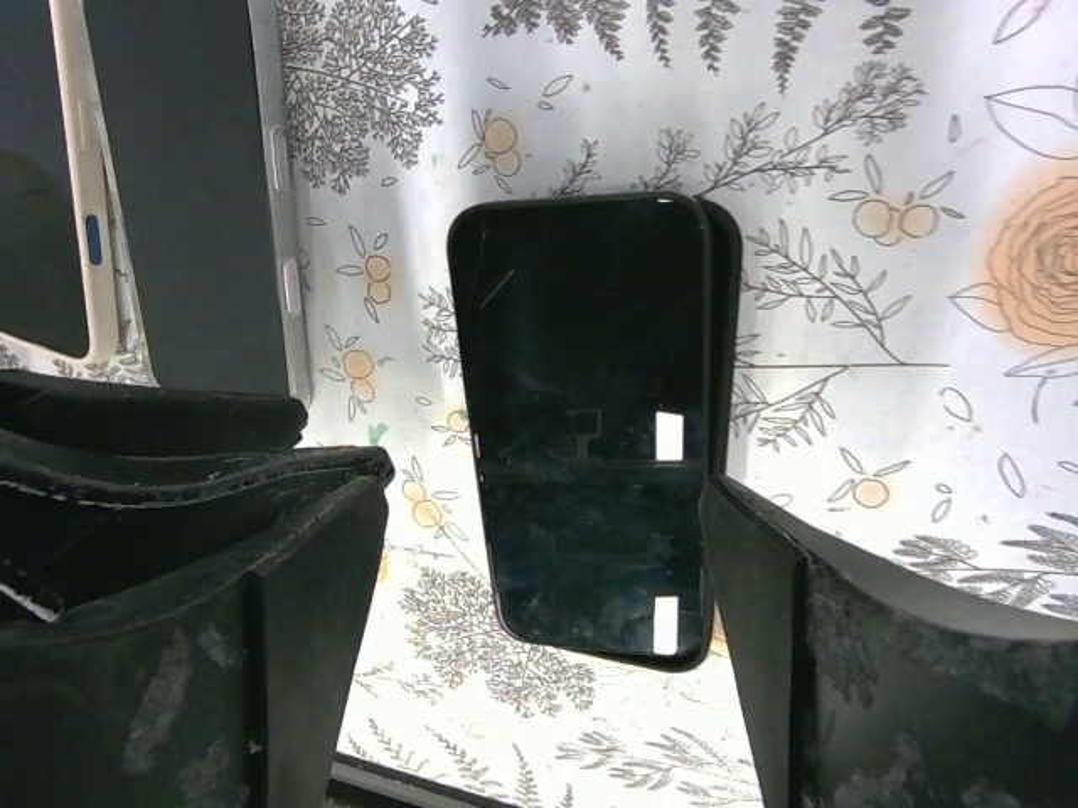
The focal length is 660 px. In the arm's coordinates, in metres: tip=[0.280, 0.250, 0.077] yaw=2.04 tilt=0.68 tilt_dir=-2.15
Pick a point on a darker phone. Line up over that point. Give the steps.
Darker phone: pixel (597, 302)
Where the gripper would land: (605, 428)
Offset right in the picture ≈ -0.002 m
Offset up in the picture ≈ 0.037 m
Picture right, in the arm's axes = (cos(yaw), sin(yaw)) = (cos(2.04), sin(2.04)) = (-0.452, 0.892)
Picture up, in the arm's axes = (-sin(yaw), cos(yaw)) = (-0.892, -0.452)
Move = offset right × picture right + offset up × picture up = -0.002 × (-0.452, 0.892) + 0.037 × (-0.892, -0.452) = (-0.032, -0.019) m
Goal = tip + move = (0.280, 0.250) + (-0.032, -0.019) = (0.248, 0.231) m
Distance to move = √((-0.032)² + (-0.019)²) = 0.037 m
Already lined up (within 0.02 m)? 0.037 ≥ 0.02, so no
